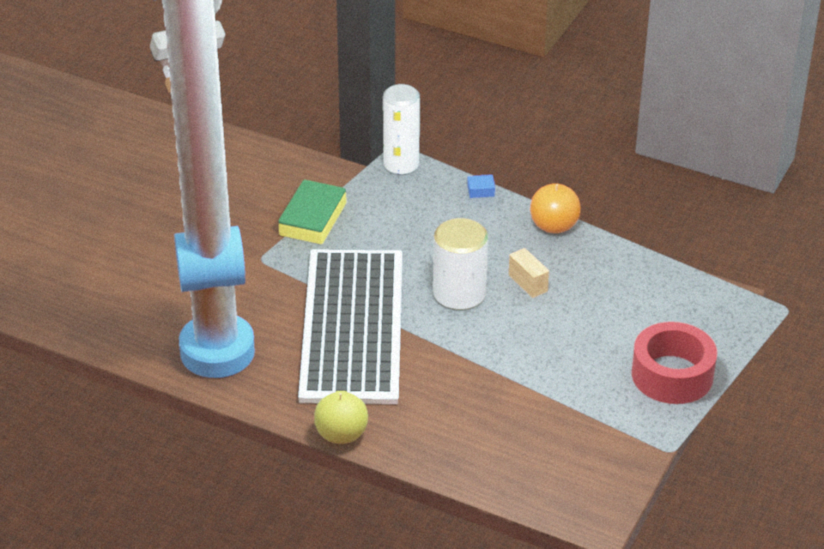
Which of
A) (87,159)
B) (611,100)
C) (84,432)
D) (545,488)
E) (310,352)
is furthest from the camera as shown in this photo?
(611,100)

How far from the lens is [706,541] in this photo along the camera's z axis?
11.051 ft

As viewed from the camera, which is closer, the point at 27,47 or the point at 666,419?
the point at 666,419

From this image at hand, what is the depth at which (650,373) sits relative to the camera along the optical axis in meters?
2.530

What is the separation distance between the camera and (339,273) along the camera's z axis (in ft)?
8.920

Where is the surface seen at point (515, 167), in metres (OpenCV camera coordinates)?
(0.224, -0.231, 4.179)

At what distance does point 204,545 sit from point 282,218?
0.807 metres

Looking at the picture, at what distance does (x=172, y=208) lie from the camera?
285.7 cm

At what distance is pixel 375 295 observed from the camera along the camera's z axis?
105.67 inches

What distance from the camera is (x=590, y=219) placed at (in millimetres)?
4045

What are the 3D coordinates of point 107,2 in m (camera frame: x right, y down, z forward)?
(-0.735, -0.658, 4.670)

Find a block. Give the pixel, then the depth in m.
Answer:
(481,186), 2.869 m

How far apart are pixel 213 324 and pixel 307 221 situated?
0.998 ft

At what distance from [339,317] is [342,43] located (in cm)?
143.4

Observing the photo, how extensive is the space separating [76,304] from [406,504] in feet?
3.094

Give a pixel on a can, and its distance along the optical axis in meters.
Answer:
[401, 129], 2.859 meters

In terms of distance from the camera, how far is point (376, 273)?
271.9 cm

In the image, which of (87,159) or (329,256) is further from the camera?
(87,159)

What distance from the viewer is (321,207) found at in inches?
110.77
